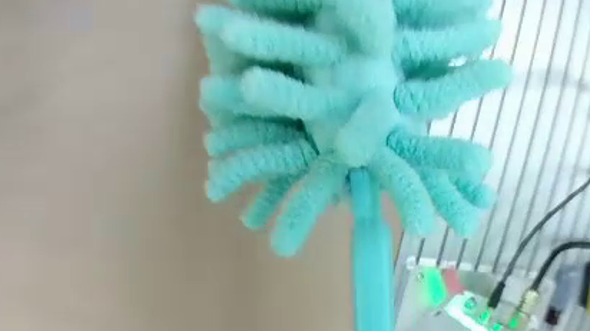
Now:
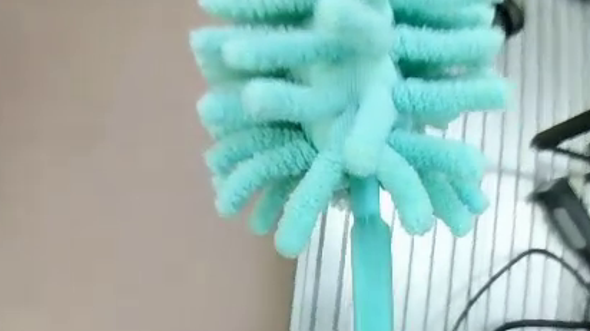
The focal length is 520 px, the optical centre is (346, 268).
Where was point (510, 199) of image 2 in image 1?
[583, 117]
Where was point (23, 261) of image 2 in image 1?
[72, 191]
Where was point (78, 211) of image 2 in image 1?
[149, 124]
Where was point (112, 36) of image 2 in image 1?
out of view
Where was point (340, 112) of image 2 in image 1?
moved
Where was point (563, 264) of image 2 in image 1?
out of view
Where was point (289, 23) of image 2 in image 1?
moved
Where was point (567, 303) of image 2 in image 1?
out of view
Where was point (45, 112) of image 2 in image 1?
out of view
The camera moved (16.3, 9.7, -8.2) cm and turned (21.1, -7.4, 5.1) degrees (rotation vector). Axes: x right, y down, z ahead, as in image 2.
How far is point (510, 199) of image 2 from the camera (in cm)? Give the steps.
Same point in image 1: (583, 117)
Lens distortion: too large to triangulate
Estimated depth ≈ 71.3 cm
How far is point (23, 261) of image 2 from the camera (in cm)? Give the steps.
Same point in image 1: (72, 191)
Lens distortion: too large to triangulate
Estimated depth ≈ 44.2 cm
